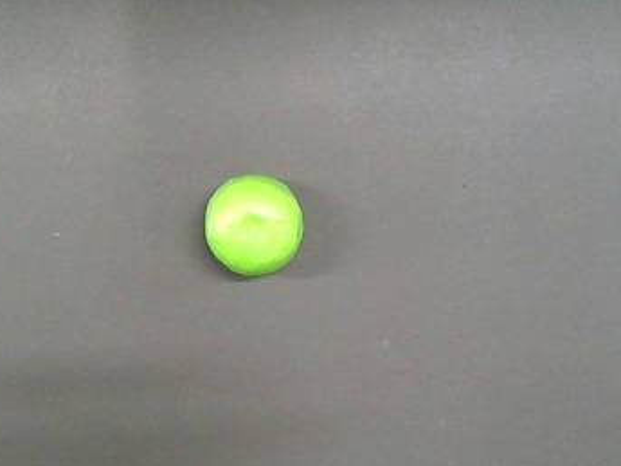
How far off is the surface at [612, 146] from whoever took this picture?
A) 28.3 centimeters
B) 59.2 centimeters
B) 59.2 centimeters
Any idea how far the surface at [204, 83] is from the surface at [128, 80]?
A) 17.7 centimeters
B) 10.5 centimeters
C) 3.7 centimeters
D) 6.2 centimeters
D) 6.2 centimeters
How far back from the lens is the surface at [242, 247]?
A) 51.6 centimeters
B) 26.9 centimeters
A) 51.6 centimeters
